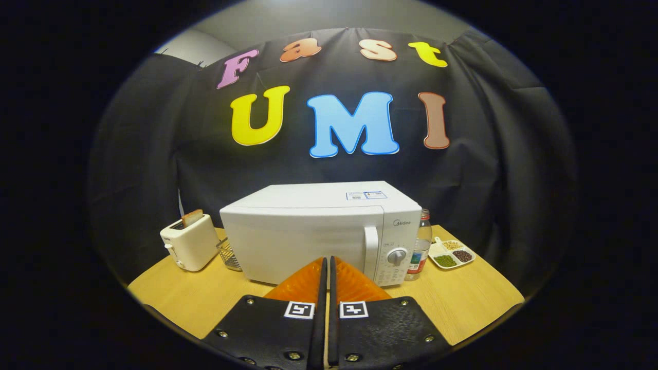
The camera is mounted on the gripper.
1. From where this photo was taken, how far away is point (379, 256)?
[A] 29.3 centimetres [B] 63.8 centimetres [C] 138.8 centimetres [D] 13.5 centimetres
A
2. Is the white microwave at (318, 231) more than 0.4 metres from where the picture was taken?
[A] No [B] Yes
A
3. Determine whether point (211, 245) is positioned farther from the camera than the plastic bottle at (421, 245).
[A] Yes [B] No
A
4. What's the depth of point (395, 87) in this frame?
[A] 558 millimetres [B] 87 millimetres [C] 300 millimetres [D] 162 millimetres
A
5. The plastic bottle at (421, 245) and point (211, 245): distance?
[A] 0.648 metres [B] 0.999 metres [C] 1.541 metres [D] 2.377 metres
A
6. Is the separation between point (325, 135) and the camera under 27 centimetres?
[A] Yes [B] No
B
